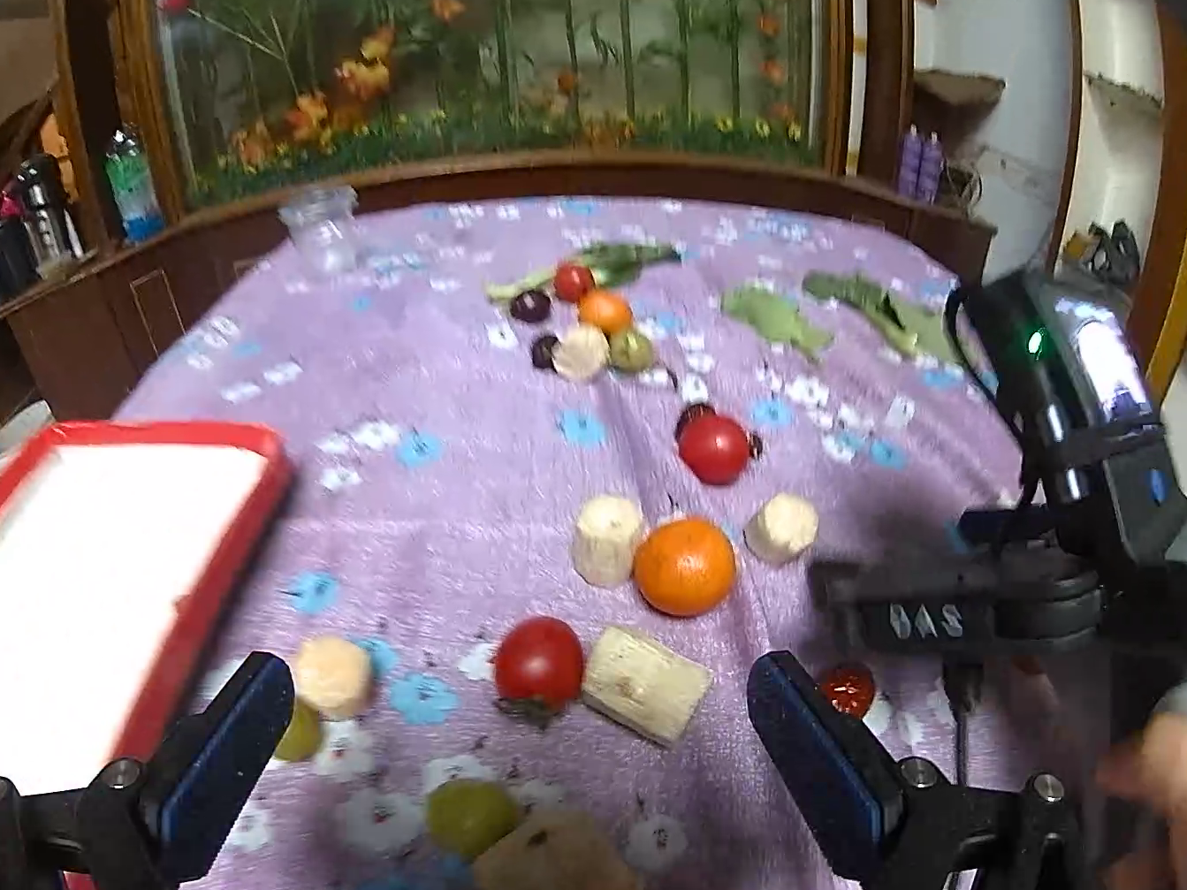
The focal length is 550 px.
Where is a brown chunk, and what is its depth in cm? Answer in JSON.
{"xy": [556, 879], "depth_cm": 10.4}
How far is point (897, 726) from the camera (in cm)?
14.7
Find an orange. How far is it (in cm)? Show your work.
Pixel: (684, 566)
Endpoints: (640, 594), (729, 540)
Apparent size = sqrt((729 - 640)^2 + (594 - 540)^2) = 104 px
Physical size ≈ 3.7 cm
Distance = focal length * physical size / apparent size = 550 * 3.7 / 104 = 19.6 cm
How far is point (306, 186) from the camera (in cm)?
110.1
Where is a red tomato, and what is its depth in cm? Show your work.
Pixel: (537, 660)
Endpoints: (495, 652), (584, 670)
Apparent size = sqrt((584 - 495)^2 + (670 - 652)^2) = 91 px
Physical size ≈ 2.8 cm
Distance = focal length * physical size / apparent size = 550 * 2.8 / 91 = 16.9 cm
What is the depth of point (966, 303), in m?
0.110
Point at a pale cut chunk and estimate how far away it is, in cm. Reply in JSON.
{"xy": [646, 685], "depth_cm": 15.0}
